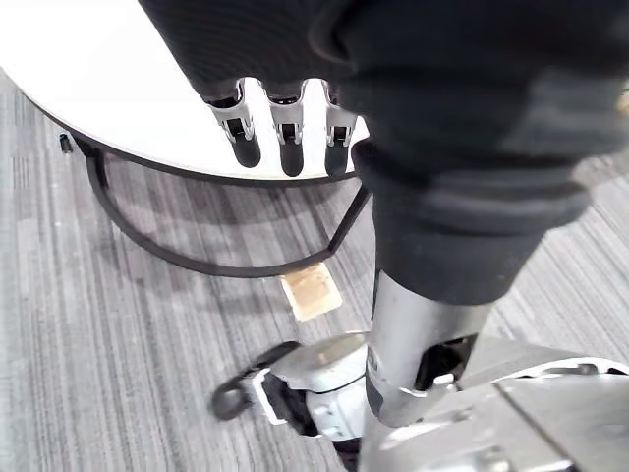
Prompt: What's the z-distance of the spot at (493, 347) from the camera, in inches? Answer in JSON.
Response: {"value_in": 8.6}

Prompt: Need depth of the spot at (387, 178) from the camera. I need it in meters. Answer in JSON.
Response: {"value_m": 0.068}

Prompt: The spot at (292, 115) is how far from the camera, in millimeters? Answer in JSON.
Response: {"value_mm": 154}

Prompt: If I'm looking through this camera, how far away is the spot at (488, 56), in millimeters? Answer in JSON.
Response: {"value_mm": 45}

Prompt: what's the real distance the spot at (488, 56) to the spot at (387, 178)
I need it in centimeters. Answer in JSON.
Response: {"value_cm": 2.8}

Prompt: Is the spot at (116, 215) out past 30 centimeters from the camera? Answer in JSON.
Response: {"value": true}

